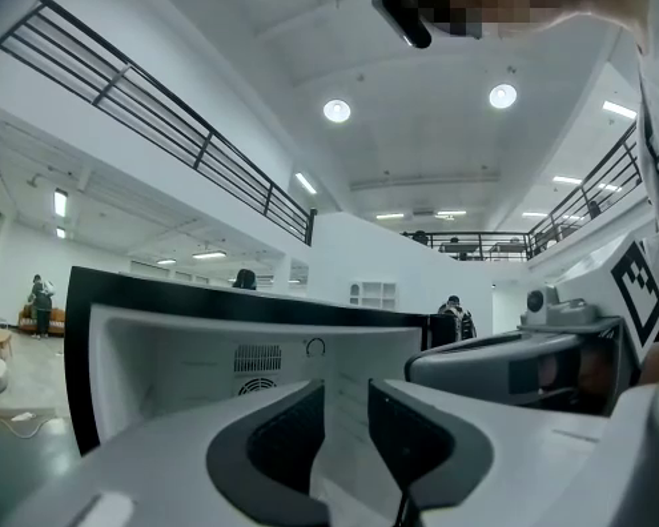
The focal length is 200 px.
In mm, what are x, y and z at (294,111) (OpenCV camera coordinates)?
(-873, -3592, 4175)

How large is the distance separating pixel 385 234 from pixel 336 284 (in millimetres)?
1561

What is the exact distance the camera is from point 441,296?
3511 mm

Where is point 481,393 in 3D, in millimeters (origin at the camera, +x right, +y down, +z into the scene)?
(84, 72, 79)

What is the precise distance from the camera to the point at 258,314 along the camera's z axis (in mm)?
159

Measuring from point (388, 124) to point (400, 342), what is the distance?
18.259 ft

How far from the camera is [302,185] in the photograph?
5885 millimetres

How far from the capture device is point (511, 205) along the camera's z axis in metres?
5.365

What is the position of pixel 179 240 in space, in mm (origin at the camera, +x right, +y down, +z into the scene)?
(-3276, -552, 3908)

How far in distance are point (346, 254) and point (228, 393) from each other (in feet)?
14.070

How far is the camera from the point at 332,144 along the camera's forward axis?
5.200 meters

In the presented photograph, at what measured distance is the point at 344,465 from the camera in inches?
12.71

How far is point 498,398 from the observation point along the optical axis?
0.245ft

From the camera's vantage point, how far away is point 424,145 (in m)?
4.700

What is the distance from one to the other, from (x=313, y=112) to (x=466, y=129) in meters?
3.757

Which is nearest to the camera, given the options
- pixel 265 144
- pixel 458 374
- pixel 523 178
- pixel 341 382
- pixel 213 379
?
pixel 458 374

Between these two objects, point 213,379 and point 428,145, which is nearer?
point 213,379

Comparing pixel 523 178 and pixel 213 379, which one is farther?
pixel 523 178

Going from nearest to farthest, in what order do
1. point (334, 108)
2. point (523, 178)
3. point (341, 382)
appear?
point (341, 382) < point (334, 108) < point (523, 178)

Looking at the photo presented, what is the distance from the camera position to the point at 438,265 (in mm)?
3734

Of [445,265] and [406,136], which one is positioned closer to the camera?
[445,265]

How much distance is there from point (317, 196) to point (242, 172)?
3.386m

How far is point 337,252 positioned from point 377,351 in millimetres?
4319
